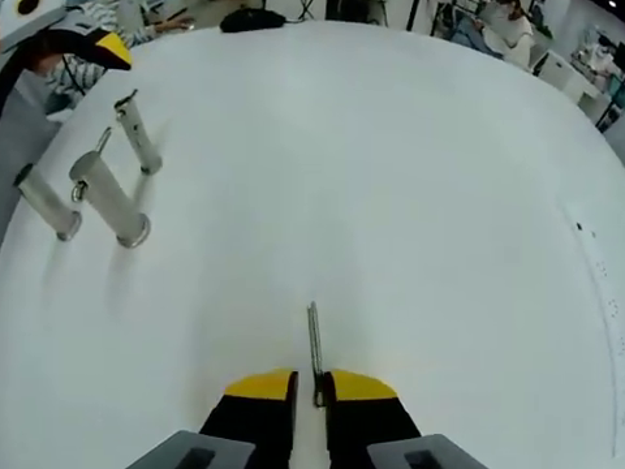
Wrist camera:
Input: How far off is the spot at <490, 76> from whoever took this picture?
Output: Depth: 365 millimeters.
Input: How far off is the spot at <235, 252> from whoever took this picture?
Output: Depth: 150 millimeters.
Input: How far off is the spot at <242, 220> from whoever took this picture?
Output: Depth: 161 millimeters.
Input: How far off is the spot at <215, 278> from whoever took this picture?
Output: Depth: 141 millimeters.
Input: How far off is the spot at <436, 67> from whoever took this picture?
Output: Depth: 330 millimeters.
